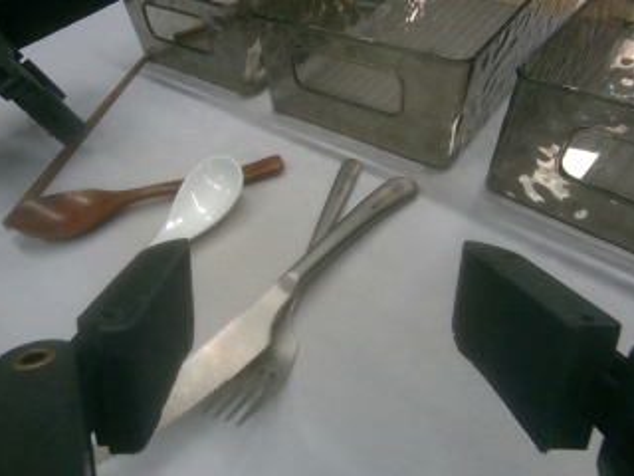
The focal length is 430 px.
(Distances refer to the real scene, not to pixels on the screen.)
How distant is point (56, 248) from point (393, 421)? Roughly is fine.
Roughly 228 mm

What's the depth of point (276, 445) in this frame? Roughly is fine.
Roughly 185 mm

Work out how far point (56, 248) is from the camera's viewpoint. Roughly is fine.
Roughly 267 mm

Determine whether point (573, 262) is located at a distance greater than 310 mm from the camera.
No

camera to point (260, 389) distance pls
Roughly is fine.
Roughly 199 mm

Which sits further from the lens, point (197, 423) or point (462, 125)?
Point (462, 125)

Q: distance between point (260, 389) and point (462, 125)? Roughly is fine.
Roughly 193 mm

